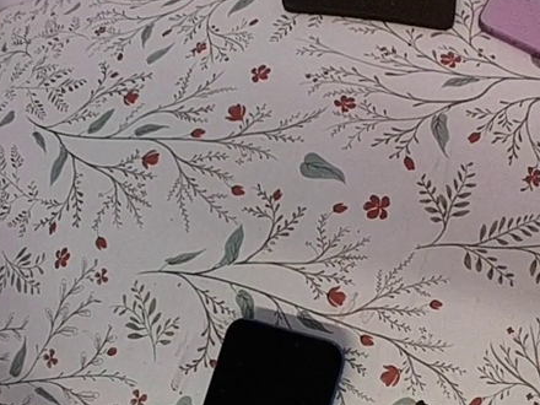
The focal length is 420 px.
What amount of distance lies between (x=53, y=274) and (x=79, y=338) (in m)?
0.060

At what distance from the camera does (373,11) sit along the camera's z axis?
1.015 ft

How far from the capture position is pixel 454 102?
267mm

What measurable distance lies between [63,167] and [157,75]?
0.116 meters

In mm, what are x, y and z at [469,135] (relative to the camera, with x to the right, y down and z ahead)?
(133, -45, 255)

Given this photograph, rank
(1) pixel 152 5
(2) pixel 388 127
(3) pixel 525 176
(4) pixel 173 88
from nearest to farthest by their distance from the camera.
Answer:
(3) pixel 525 176 → (2) pixel 388 127 → (4) pixel 173 88 → (1) pixel 152 5

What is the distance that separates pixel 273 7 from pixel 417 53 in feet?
0.443

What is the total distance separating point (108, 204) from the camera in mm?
305

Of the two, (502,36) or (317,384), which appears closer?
(317,384)

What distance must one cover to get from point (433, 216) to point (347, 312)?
78 millimetres

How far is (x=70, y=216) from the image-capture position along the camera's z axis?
1.019ft

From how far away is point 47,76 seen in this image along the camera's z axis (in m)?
0.400

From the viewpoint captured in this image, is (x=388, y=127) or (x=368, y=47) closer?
(x=388, y=127)

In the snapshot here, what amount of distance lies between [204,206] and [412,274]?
0.143 meters

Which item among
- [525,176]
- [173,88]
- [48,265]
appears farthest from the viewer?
[173,88]

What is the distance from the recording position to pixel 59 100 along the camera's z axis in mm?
374

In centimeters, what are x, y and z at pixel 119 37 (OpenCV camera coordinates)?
(-15.0, -17.2, 38.8)

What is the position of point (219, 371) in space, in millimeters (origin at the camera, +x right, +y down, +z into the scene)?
(-28, 97, 226)

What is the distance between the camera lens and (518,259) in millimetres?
218

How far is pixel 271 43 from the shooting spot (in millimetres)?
329

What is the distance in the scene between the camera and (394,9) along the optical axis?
0.305 meters

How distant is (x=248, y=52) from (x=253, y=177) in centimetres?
11.8

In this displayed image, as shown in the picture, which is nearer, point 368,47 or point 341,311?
point 341,311
